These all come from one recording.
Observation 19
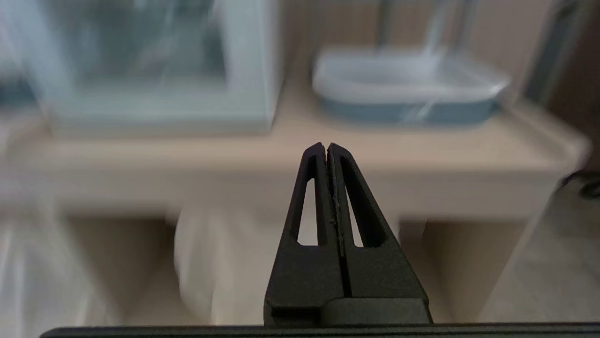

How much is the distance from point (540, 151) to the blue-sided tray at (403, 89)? Approximately 8.8 in.
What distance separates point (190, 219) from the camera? 25.6 in from the camera.
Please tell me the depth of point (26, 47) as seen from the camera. Point (26, 47) sits about 17.9 in away.
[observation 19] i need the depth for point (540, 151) 17.9 in.
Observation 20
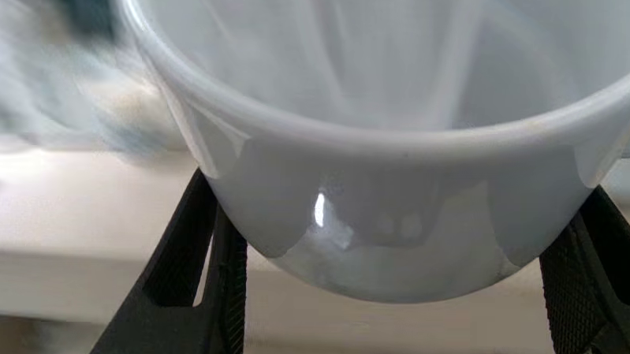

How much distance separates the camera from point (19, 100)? 29.4 in, roughly.
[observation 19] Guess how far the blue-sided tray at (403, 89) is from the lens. It's roughly 19.8 in from the lens.
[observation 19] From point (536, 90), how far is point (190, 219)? Roughly 49.8 in in a straight line.
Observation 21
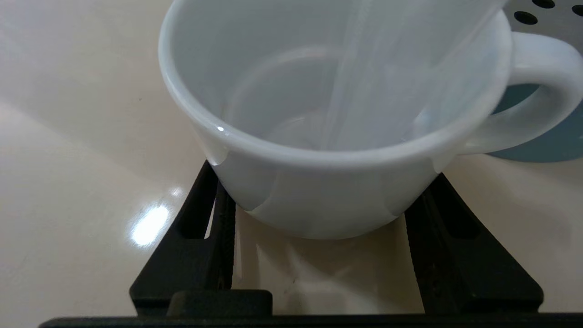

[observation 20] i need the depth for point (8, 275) 22.3 in.
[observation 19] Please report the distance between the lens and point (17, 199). Maybe 20.4 in.
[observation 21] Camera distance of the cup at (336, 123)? Somewhere near 5.6 in.
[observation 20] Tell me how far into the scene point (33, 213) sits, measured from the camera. It's roughly 23.3 in from the lens.
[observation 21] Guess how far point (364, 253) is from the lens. That's 5.0 in.
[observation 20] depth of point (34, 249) 21.1 in, roughly.
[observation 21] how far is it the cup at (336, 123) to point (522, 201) Roughly 3.6 in.
